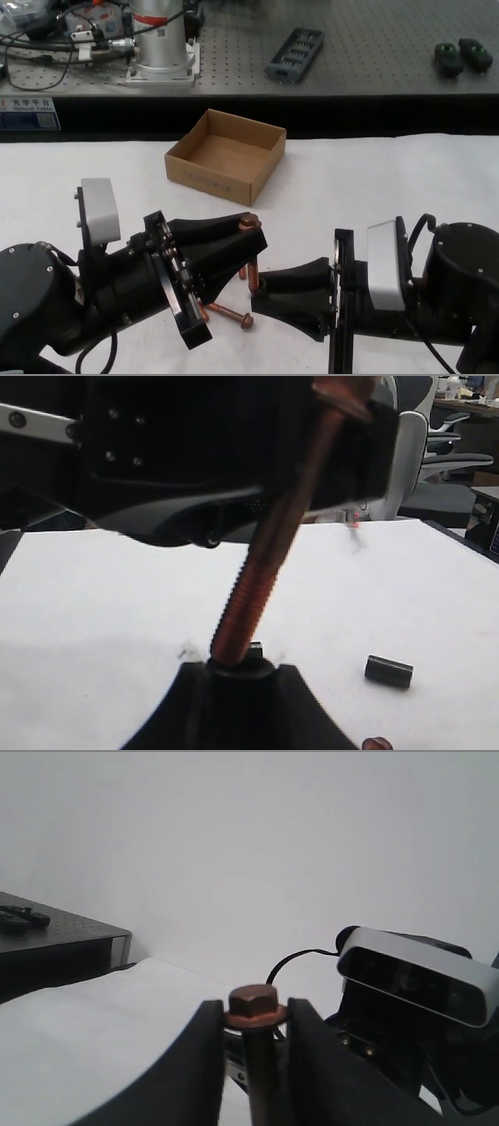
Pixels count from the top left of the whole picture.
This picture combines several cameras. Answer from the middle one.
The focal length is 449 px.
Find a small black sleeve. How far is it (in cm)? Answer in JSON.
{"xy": [389, 671], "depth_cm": 34.2}
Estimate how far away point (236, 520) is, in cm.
14.8
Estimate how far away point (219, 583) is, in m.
0.497
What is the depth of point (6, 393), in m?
0.126
